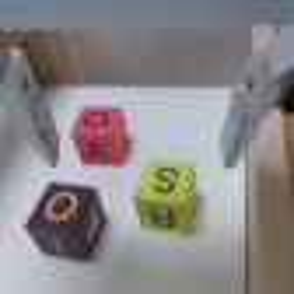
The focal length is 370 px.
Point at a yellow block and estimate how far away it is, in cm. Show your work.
Location: (162, 194)
Opposite edges: (161, 226), (171, 163)
Size in pixels = sqrt((171 - 161)^2 + (226 - 163)^2) = 64 px
Physical size ≈ 4.1 cm
Depth = focal length * physical size / size in pixels = 370 * 4.1 / 64 = 23.7 cm
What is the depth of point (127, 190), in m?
0.280
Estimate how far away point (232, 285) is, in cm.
21.9
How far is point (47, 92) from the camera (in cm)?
38.7
